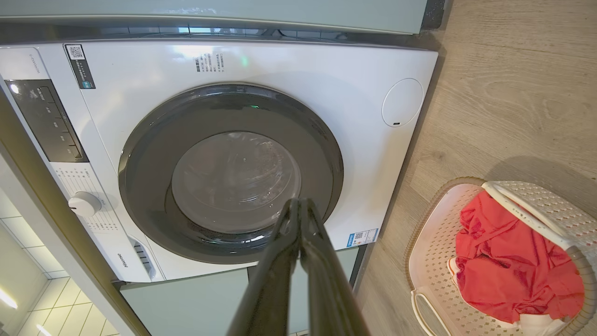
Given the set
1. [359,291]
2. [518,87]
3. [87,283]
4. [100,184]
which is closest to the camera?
[518,87]

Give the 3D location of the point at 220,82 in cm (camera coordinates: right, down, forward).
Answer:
(-14.2, -15.7, 42.7)

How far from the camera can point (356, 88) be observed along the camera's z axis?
0.502m

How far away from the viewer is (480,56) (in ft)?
1.465

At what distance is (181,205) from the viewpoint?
549 mm

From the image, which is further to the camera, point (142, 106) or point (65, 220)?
point (65, 220)

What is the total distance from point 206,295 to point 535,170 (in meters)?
0.882

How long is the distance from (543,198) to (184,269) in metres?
0.790

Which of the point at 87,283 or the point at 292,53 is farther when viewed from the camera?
the point at 87,283

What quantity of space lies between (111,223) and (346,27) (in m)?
0.675

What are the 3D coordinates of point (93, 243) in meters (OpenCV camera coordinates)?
(-0.525, 0.199, 0.576)

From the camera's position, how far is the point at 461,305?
437mm

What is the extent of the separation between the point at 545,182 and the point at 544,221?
157 mm

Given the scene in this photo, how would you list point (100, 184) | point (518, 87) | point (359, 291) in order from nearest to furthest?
point (518, 87), point (100, 184), point (359, 291)

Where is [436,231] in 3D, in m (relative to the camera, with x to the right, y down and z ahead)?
(0.279, 0.129, 0.451)

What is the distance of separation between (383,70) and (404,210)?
0.422m

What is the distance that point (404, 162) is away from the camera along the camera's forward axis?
2.240 ft

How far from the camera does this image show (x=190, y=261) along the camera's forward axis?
24.92 inches

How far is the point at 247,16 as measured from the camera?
40.2 centimetres

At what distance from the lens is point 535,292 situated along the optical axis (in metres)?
0.327

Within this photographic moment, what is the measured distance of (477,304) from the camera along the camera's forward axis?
16.12 inches

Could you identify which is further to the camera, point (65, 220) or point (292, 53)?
point (65, 220)

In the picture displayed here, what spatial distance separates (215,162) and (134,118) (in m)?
0.173
